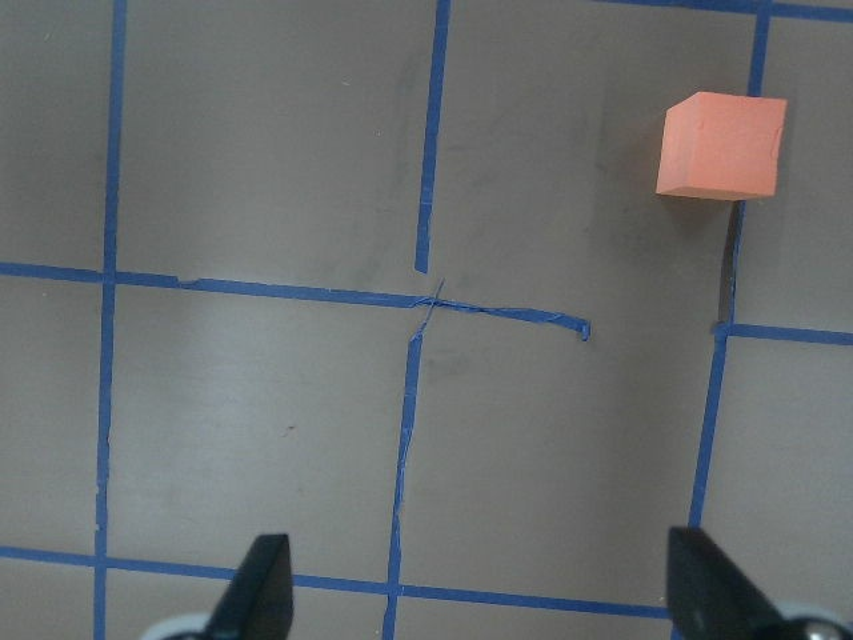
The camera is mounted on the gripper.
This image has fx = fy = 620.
**how much to move the arm left or right and up or down so it lines up with the orange block @ (721, 139)
Report lengths in millimeters.**
179 mm right / 152 mm up

**If the hand keeps moving straight where it points, how far until the fingertips are level with the orange block @ (721, 139)? Report lengths in millimeters.**
267 mm

